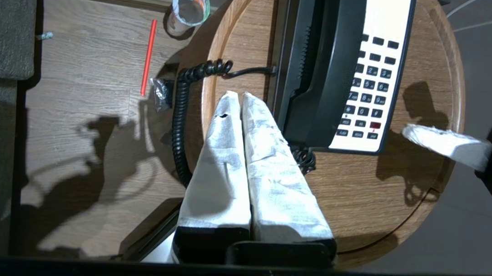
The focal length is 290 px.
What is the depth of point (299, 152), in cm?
29.5
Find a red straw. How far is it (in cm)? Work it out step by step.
Pixel: (153, 23)
Opposite edges: (142, 95), (155, 19)
Span in pixels = √((155 - 142)² + (95 - 19)²) = 77 px
Actual span ≈ 23.9 cm
Distance from the camera = focal length · actual span / span in pixels = 290 · 23.9 / 77 = 90.0 cm
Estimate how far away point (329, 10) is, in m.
0.260
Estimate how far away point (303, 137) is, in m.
0.279
